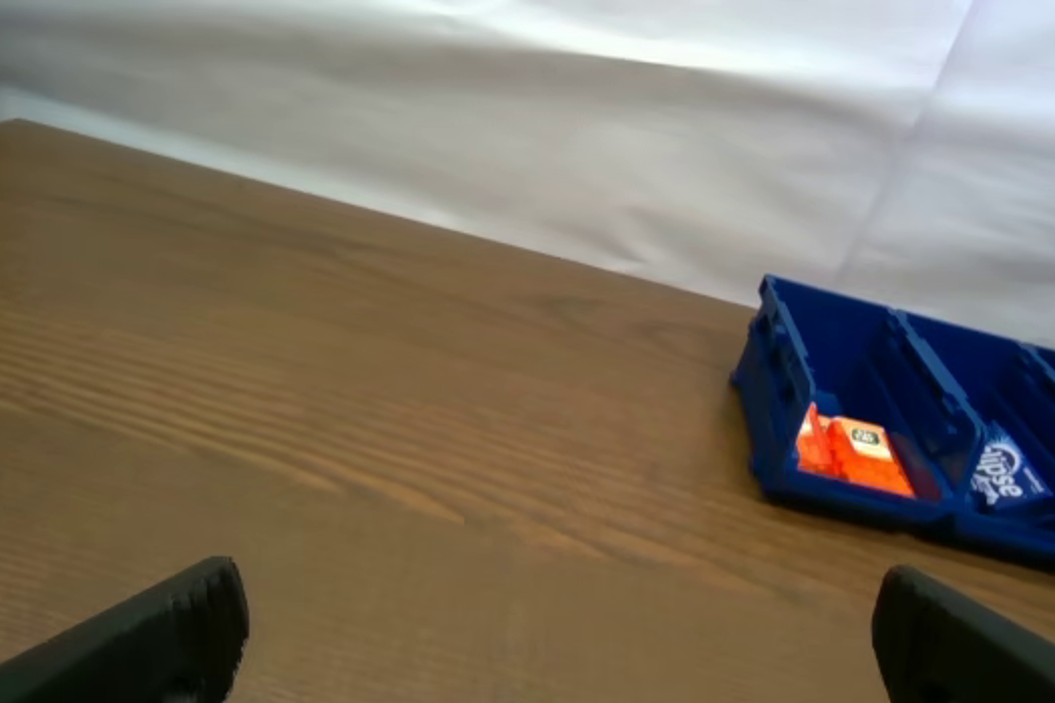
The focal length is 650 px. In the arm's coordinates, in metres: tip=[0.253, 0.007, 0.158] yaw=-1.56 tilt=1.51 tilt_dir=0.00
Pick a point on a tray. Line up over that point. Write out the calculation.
Tray: at (963, 434)
Spot straight below the gripper: below the picture
Error right in the picture ≈ 0.240 m
Error up in the picture ≈ 0.234 m
Picture right, in the arm's axes = (cos(yaw), sin(yaw)) = (cos(-1.56), sin(-1.56)) = (0.011, -1.000)
Picture up, in the arm's axes = (-sin(yaw), cos(yaw)) = (1.000, 0.011)
Move = error right × picture right + error up × picture up = 0.240 × (0.011, -1.000) + 0.234 × (1.000, 0.011) = (0.237, -0.237) m
New position = tip + move = (0.253, 0.007) + (0.237, -0.237) = (0.490, -0.230) m
Distance to move = √(0.237² + (-0.237)²) = 0.335 m
Lined up before moving (within 0.02 m)? 0.335 ≥ 0.02, so no
